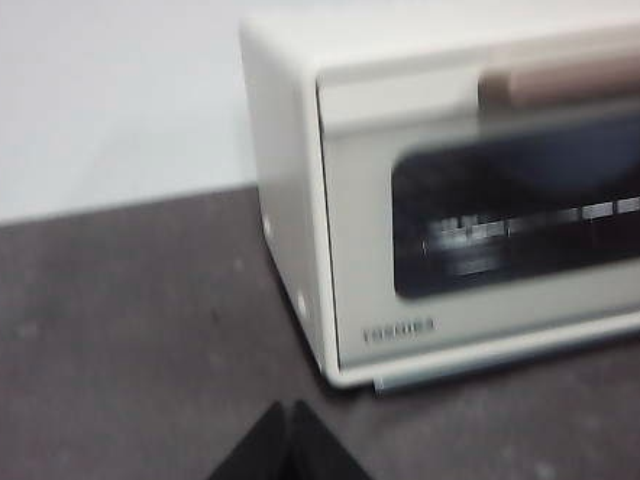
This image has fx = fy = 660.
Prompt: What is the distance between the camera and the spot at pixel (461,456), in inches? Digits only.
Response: 13.8

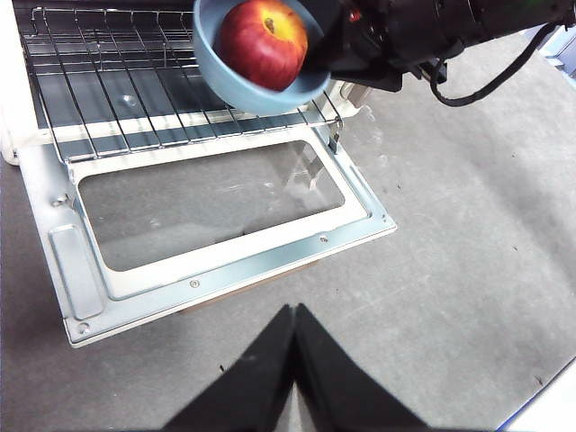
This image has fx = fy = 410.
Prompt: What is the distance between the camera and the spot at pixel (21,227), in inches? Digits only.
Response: 12.7

